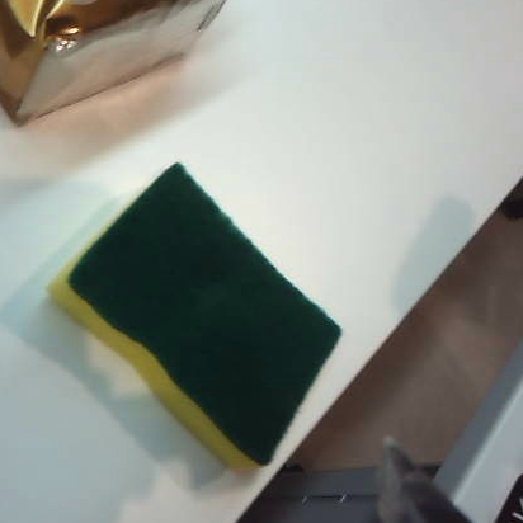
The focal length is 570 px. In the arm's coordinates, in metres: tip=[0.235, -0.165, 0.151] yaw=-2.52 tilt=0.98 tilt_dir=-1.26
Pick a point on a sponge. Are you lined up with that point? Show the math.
Sponge: pixel (170, 286)
Going straight down, the gripper lands at: (29, 472)
Offset right in the picture ~ 0.037 m
Offset up in the picture ~ 0.066 m
Picture right, in the arm's axes = (cos(yaw), sin(yaw)) = (cos(-2.52), sin(-2.52)) = (-0.813, -0.582)
Picture up, in the arm's axes = (-sin(yaw), cos(yaw)) = (0.582, -0.813)
Move = offset right * picture right + offset up * picture up = 0.037 * (-0.813, -0.582) + 0.066 * (0.582, -0.813) = (0.008, -0.075) m
New position = tip + move = (0.235, -0.165) + (0.008, -0.075) = (0.243, -0.240) m
Distance to move = sqrt(0.008**2 + (-0.075)**2) = 0.075 m
Lined up (within 0.02 m)? 0.075 >= 0.02, so no
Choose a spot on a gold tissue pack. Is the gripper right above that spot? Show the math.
Gold tissue pack: pixel (55, 13)
Going straight down, the gripper lands at: (29, 472)
Offset right in the picture ~ -0.023 m (as if seen from straight overhead; perspective puts the point's pixel right of the landing spot)
Offset up in the picture ~ 0.142 m
Picture right, in the arm's axes = (cos(yaw), sin(yaw)) = (cos(-2.52), sin(-2.52)) = (-0.813, -0.582)
Picture up, in the arm's axes = (-sin(yaw), cos(yaw)) = (0.582, -0.813)
Move = offset right * picture right + offset up * picture up = -0.023 * (-0.813, -0.582) + 0.142 * (0.582, -0.813) = (0.101, -0.102) m
New position = tip + move = (0.235, -0.165) + (0.101, -0.102) = (0.336, -0.267) m
Distance to move = sqrt(0.101**2 + (-0.102)**2) = 0.144 m
Lined up (within 0.02 m)? 0.144 >= 0.02, so no
